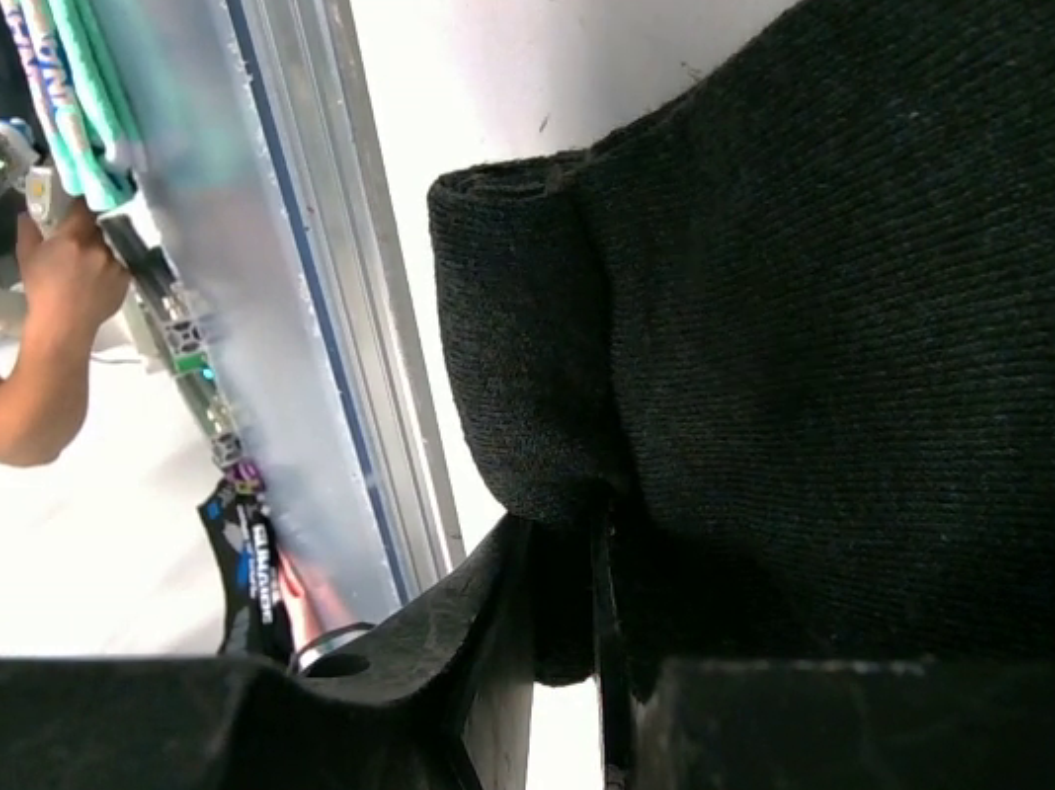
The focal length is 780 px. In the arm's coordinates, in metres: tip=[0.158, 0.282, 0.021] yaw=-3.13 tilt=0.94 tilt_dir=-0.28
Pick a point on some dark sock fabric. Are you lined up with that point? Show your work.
Dark sock fabric: pixel (862, 315)
Where the gripper would land if it went straight down: (578, 511)
Offset right in the picture: about 0.048 m
Offset up in the picture: about 0.062 m
Picture right, in the arm's axes = (cos(yaw), sin(yaw)) = (cos(-3.13), sin(-3.13)) = (-1.000, -0.012)
Picture up, in the arm's axes = (-sin(yaw), cos(yaw)) = (0.012, -1.000)
Move = offset right * picture right + offset up * picture up = 0.048 * (-1.000, -0.012) + 0.062 * (0.012, -1.000) = (-0.047, -0.063) m
New position = tip + move = (0.158, 0.282) + (-0.047, -0.063) = (0.111, 0.219) m
Distance to move = sqrt((-0.047)^2 + (-0.063)^2) = 0.079 m
Lined up (within 0.02 m)? 0.079 >= 0.02, so no
